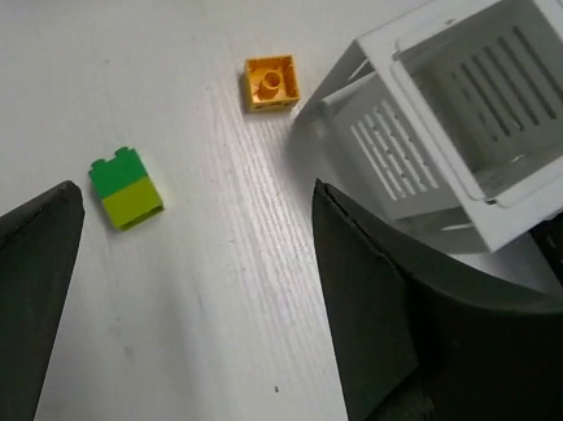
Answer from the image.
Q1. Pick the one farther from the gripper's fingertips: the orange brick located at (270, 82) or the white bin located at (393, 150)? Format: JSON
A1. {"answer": "orange brick"}

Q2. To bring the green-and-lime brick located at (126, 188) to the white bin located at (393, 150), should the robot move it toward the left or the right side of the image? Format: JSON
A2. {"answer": "right"}

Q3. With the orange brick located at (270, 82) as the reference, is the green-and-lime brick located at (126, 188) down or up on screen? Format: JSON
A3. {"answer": "down"}

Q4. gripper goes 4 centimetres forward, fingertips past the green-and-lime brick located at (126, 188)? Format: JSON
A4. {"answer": false}

